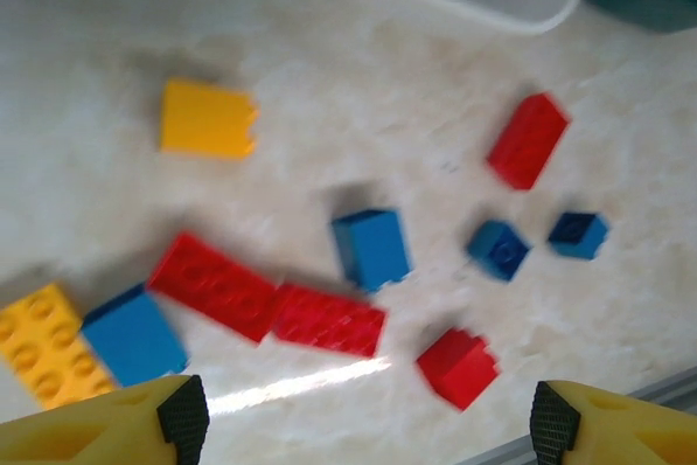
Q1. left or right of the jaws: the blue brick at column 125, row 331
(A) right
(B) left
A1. B

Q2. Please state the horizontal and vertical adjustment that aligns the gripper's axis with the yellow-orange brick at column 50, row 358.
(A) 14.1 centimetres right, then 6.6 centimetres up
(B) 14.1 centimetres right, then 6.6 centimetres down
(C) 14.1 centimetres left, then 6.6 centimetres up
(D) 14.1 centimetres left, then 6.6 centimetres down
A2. D

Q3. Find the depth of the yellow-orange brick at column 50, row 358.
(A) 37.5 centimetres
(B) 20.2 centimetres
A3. B

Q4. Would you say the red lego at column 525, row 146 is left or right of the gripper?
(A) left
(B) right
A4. B

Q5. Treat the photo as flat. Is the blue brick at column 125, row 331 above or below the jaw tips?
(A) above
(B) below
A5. A

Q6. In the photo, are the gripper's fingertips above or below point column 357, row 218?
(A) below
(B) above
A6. A

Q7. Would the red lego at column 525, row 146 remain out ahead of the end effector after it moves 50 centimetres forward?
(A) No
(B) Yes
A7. A

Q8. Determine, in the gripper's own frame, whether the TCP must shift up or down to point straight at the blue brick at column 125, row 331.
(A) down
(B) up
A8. A

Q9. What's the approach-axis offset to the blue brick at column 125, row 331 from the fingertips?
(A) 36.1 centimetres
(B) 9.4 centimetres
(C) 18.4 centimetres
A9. B

